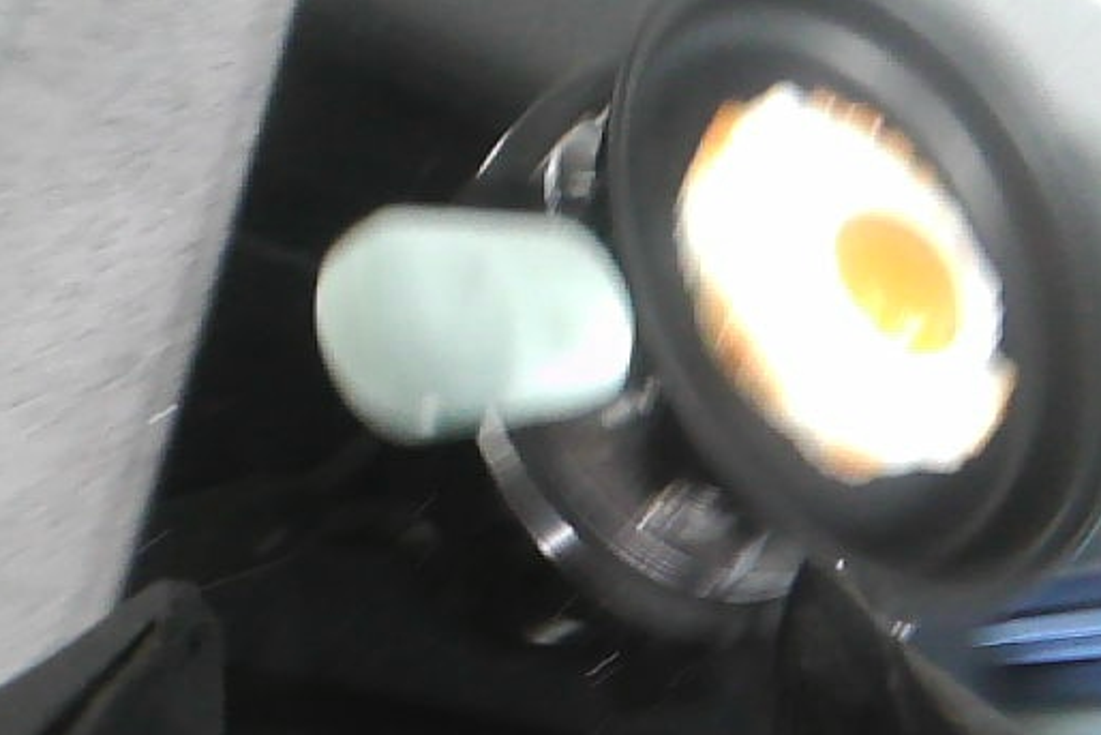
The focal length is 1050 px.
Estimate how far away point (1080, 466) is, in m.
0.276
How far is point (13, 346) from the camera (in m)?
0.239
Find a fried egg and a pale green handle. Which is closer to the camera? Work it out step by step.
Fried egg: at (842, 283), depth ≈ 26.5 cm
Pale green handle: at (457, 316), depth ≈ 15.8 cm
Compare the depths: 15.8 < 26.5
Closer to the camera: pale green handle
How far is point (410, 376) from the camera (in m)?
0.149
